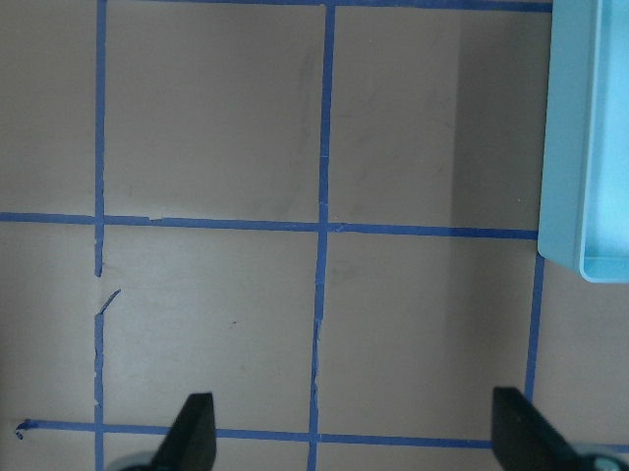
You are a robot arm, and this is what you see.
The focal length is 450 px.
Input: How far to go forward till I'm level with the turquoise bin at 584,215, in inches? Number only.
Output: 9.5
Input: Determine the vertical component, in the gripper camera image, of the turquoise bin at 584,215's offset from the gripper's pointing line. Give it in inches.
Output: up 2.1
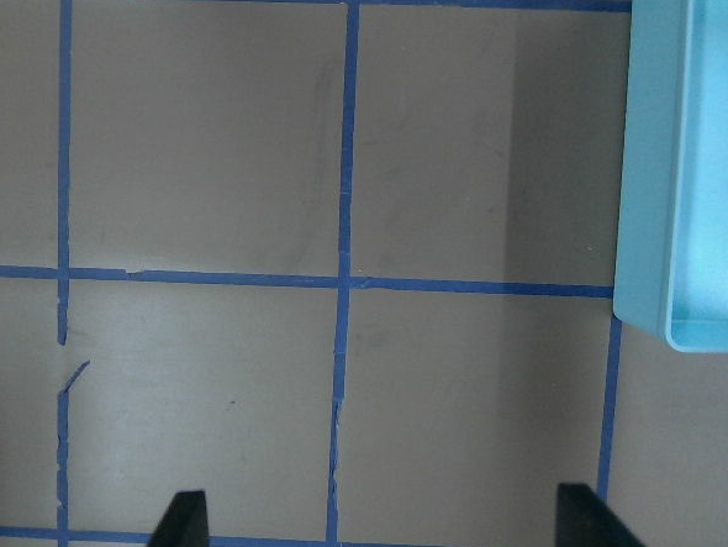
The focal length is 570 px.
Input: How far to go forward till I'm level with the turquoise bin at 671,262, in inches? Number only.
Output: 9.5
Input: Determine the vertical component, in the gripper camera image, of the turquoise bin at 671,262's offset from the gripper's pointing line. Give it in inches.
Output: up 2.2
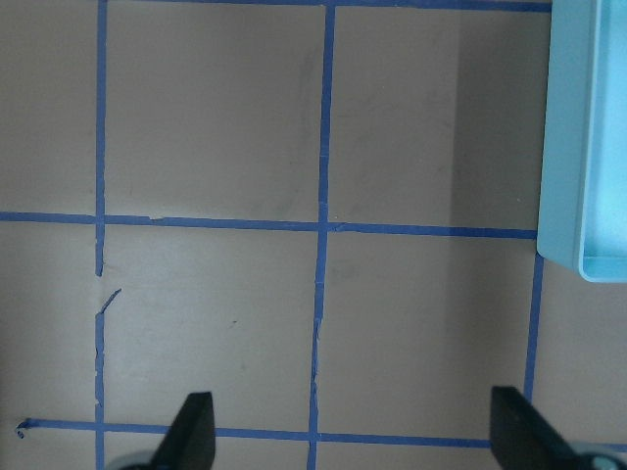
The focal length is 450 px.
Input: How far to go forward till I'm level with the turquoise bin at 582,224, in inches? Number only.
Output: 9.5
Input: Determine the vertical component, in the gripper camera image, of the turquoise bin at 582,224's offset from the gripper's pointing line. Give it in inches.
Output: up 1.8
